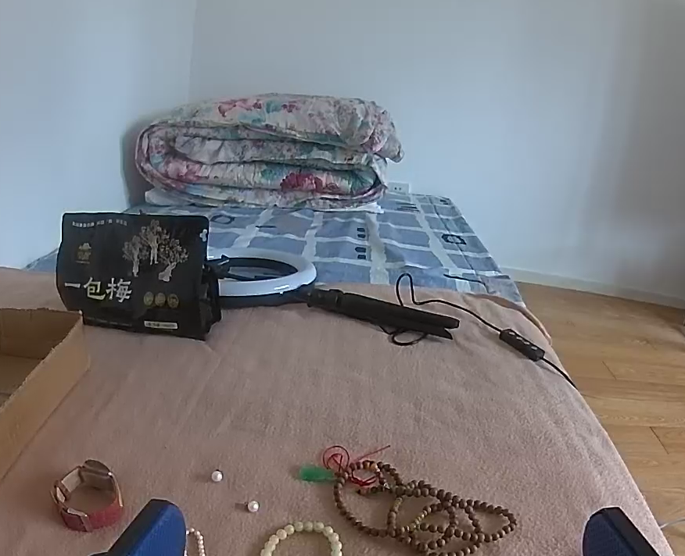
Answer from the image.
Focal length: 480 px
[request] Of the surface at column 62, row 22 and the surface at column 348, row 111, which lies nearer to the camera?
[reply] It looks like the surface at column 62, row 22 is nearer.
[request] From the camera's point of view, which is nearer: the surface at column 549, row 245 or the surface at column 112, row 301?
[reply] I'd say the surface at column 112, row 301.
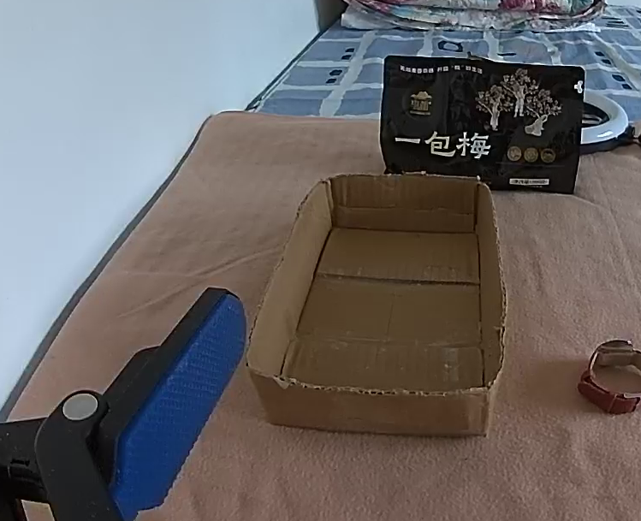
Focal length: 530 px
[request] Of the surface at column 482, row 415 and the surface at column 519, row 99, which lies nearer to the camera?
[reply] It looks like the surface at column 482, row 415 is nearer.
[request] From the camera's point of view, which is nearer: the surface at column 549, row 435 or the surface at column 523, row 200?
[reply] I'd say the surface at column 549, row 435.
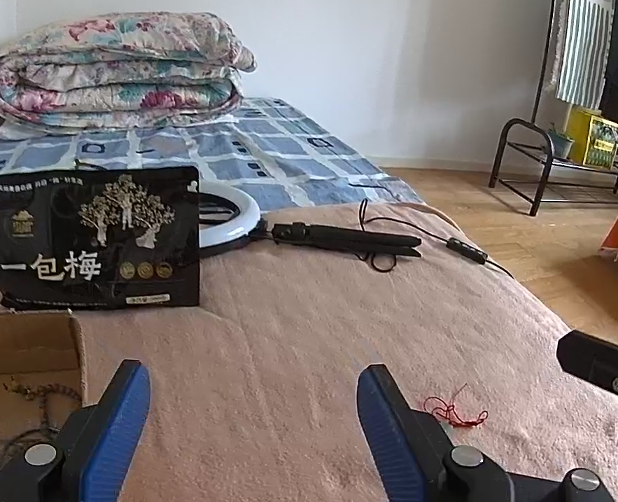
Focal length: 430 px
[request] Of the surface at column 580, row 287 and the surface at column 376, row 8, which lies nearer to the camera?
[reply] It looks like the surface at column 580, row 287 is nearer.
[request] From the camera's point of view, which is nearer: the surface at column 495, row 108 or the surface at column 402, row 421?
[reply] I'd say the surface at column 402, row 421.
